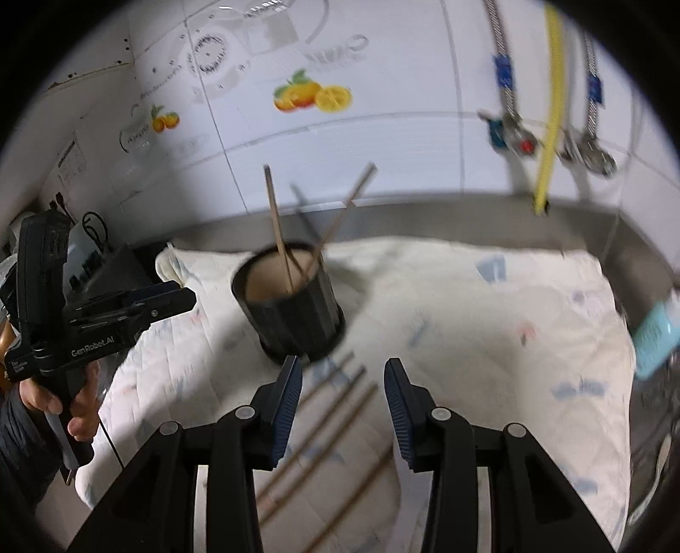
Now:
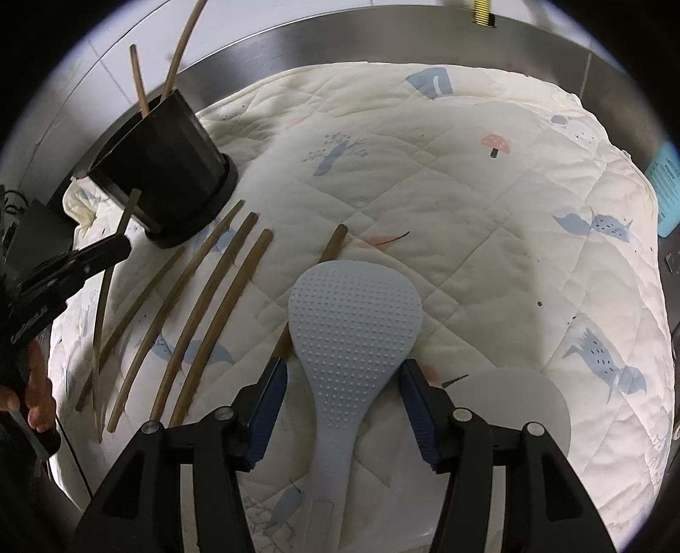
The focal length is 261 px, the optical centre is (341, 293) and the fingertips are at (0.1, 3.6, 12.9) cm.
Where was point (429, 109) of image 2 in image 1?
[488, 297]
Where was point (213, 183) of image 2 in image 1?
[331, 330]
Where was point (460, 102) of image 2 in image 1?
[510, 288]
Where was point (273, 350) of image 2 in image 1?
[375, 461]
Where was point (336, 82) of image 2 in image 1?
[425, 261]
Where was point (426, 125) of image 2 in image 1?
[483, 314]
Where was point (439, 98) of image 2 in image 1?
[496, 284]
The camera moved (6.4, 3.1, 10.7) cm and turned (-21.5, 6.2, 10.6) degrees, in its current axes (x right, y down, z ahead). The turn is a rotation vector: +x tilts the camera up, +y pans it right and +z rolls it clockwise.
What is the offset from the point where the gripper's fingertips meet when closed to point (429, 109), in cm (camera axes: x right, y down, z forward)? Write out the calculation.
Match in image 1: (488, 297)
Lens distortion: too large to triangulate
Estimated depth ~ 19.3 cm
Right of the camera ~ 8.4 cm
Down from the camera ~ -17.5 cm
Offset = (right, down, depth) - fingertips = (8.4, -17.5, 19.3) - (0.1, 3.6, 12.9) = (8.3, -21.1, 6.4) cm
Between the fingers? no
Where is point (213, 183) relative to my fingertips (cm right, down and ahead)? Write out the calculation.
Match in image 1: (331, 330)
Lens distortion: too large to triangulate
Estimated depth ~ 18.8 cm
Right of the camera ~ -10.9 cm
Down from the camera ~ -9.3 cm
Offset = (right, down, depth) - fingertips = (-10.9, -9.3, 18.8) - (0.1, 3.6, 12.9) = (-11.0, -12.9, 5.9) cm
Between the fingers? no
